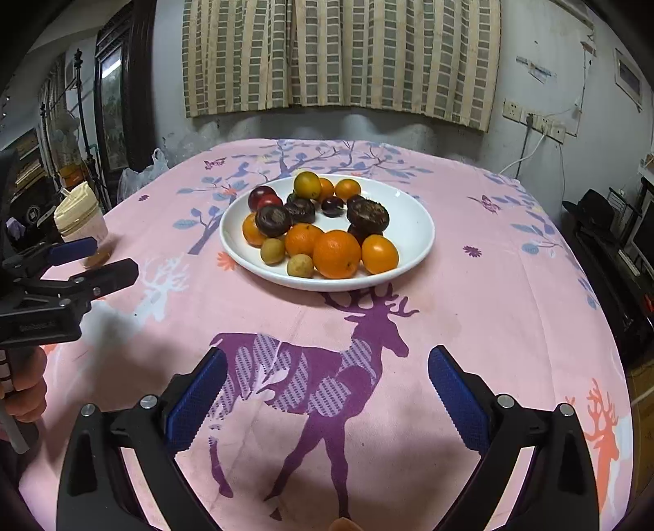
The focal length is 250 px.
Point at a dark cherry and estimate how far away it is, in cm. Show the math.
Pixel: (262, 190)
Edges: (248, 204), (271, 187)
Size in pixels = √((271 − 248)² + (204 − 187)²) = 29 px
Physical size ≈ 3.8 cm
Distance from the camera = focal length × physical size / size in pixels = 250 × 3.8 / 29 = 32.8 cm
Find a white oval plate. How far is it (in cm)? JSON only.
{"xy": [412, 231], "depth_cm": 30.3}
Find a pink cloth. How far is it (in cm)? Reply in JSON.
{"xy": [500, 290], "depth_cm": 23.5}
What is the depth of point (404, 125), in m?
0.879
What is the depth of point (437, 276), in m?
0.257
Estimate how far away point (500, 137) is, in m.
0.757
